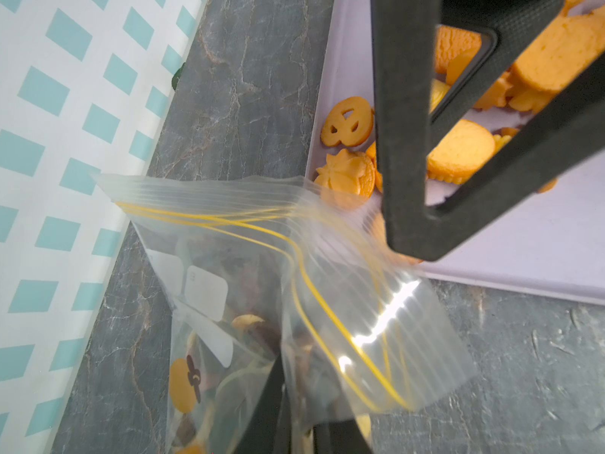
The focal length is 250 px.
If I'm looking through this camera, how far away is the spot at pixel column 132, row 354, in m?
0.241 metres
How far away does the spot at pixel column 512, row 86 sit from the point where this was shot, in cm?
15.1 centimetres
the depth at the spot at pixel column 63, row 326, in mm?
279 millimetres
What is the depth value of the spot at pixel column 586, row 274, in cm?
14.2 centimetres
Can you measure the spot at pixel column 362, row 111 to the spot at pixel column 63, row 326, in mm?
368 millimetres
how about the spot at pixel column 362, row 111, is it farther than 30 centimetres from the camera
no
